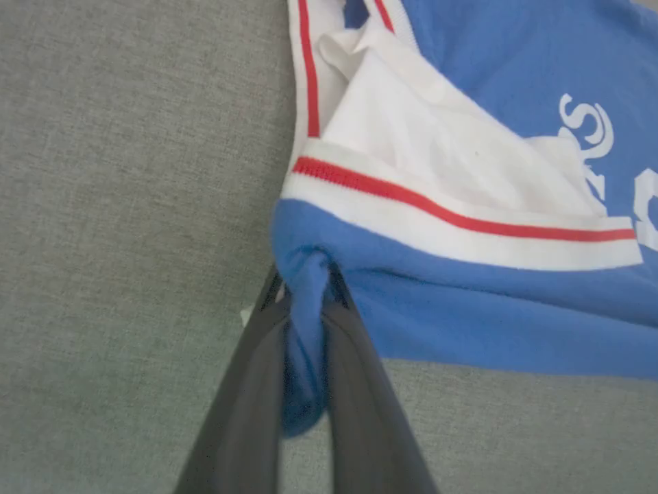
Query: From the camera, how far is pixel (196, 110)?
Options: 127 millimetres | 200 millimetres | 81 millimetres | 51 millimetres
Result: 127 millimetres
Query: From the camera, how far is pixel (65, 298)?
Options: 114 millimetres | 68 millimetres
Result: 114 millimetres
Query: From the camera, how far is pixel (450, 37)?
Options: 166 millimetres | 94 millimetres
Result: 166 millimetres
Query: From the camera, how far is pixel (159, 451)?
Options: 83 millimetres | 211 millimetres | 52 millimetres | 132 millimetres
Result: 132 millimetres
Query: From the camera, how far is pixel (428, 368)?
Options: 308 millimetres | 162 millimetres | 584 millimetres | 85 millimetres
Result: 162 millimetres
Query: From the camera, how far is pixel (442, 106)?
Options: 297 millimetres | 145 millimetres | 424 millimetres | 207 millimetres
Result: 145 millimetres
